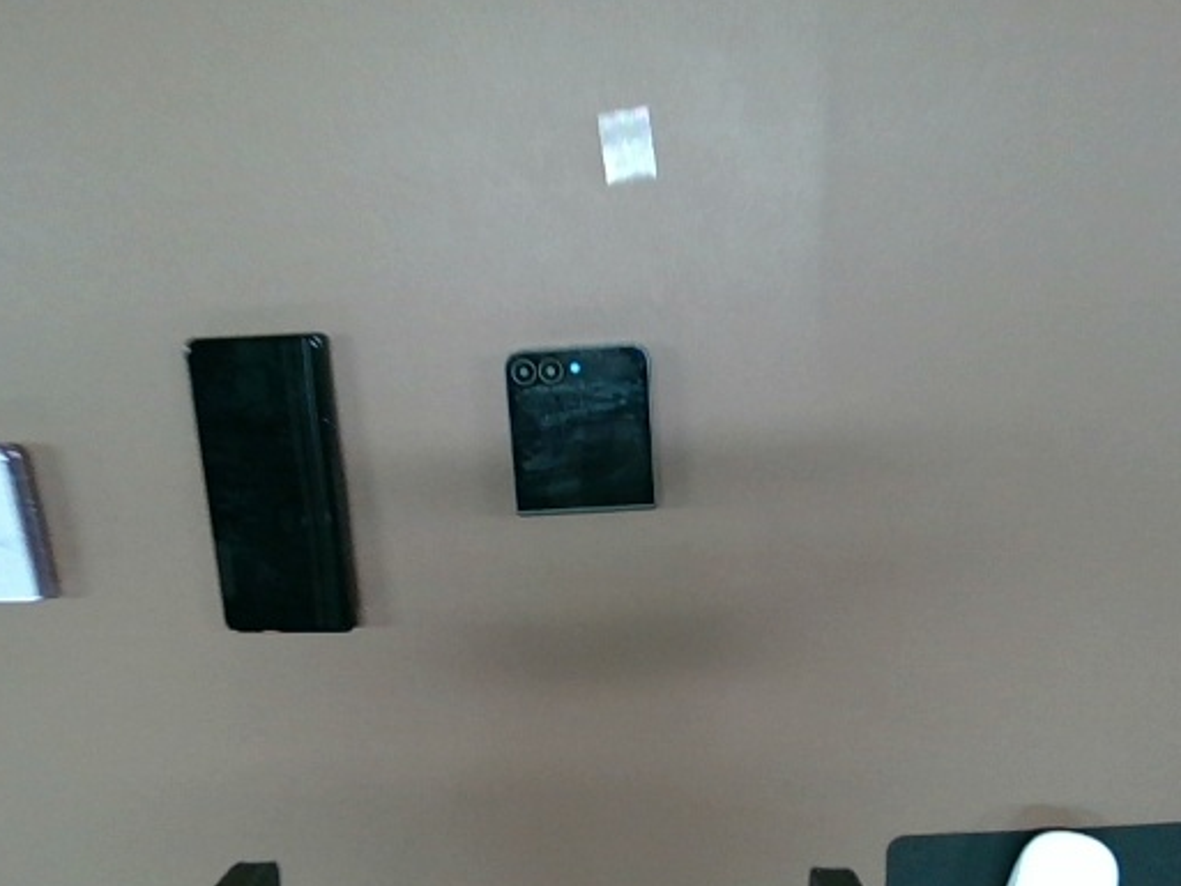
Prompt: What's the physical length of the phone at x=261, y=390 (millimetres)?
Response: 156mm

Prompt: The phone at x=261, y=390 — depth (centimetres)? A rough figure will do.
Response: 45cm

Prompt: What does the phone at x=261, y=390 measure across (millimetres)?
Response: 72mm

